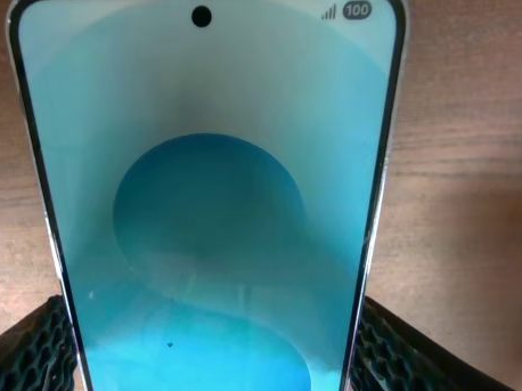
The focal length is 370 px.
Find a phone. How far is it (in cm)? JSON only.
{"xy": [209, 89], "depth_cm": 6.9}
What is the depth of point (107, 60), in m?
0.07
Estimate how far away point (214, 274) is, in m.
0.09
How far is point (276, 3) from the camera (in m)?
0.06
